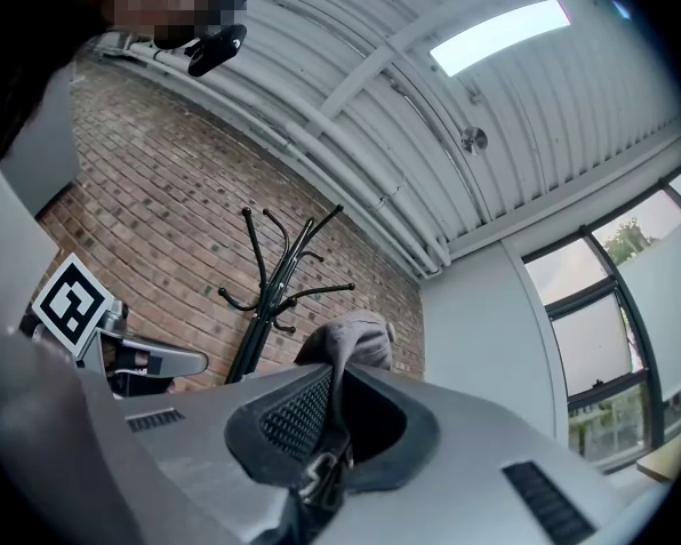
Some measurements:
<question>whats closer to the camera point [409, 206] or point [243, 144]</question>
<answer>point [243, 144]</answer>
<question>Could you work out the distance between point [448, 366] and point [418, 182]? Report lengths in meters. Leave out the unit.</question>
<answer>1.73</answer>
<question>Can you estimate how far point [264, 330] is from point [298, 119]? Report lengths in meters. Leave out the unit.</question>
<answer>1.50</answer>
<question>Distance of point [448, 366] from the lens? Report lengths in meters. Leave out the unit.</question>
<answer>1.31</answer>
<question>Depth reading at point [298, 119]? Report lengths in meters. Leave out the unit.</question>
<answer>1.06</answer>
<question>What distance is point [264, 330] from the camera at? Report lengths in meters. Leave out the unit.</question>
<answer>0.38</answer>
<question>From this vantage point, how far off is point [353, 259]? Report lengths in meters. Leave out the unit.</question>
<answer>1.28</answer>
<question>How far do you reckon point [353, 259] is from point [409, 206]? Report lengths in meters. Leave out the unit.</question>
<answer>0.64</answer>
